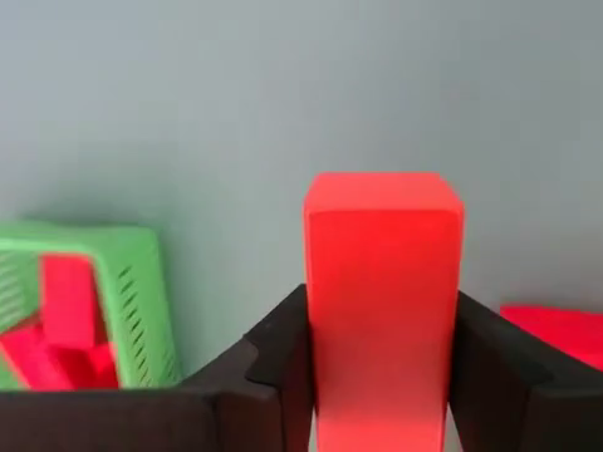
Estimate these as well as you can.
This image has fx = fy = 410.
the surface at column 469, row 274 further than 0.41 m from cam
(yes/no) no
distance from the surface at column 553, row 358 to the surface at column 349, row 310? about 0.036 m
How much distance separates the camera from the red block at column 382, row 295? about 0.077 m
